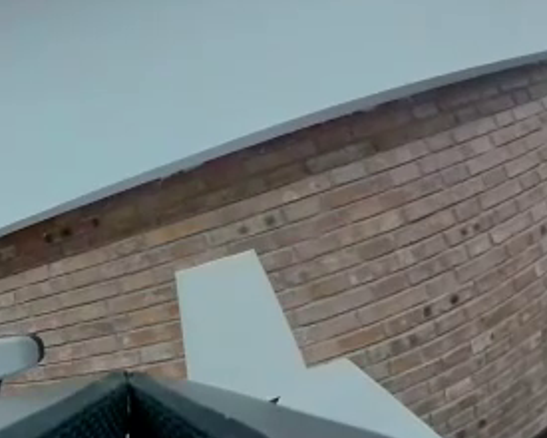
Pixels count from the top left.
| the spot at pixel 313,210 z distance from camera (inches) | 37.4 |
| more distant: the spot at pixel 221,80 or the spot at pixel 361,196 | spot at pixel 361,196 |
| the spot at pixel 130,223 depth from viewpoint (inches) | 33.9 |
